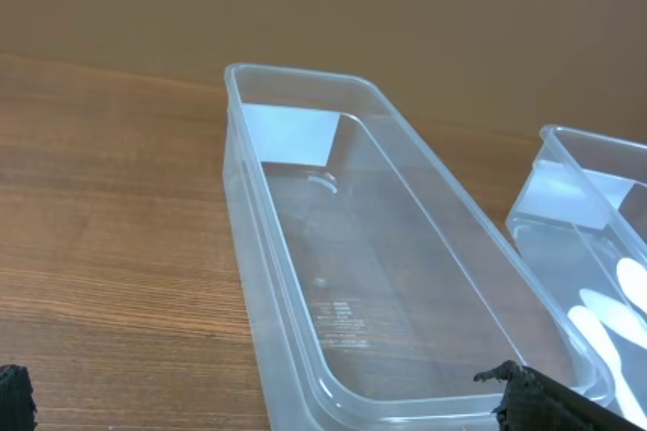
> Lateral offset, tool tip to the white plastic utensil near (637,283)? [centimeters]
right: 30.1 cm
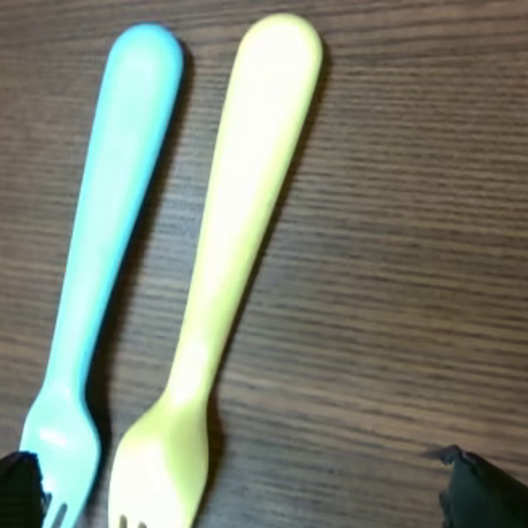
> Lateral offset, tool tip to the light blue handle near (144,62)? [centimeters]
left: 2.7 cm
